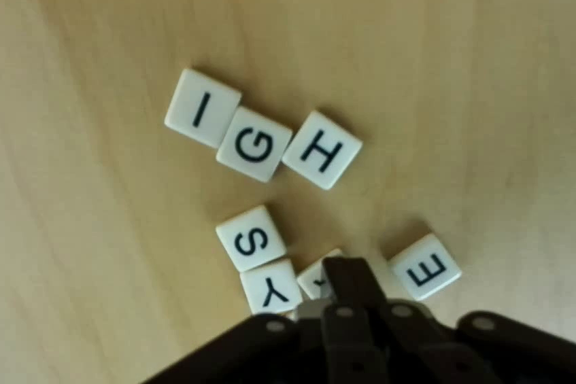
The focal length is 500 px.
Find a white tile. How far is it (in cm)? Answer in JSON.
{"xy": [205, 101], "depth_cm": 15.1}
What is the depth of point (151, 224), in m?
0.172
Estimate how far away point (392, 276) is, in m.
0.176
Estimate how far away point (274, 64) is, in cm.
15.0
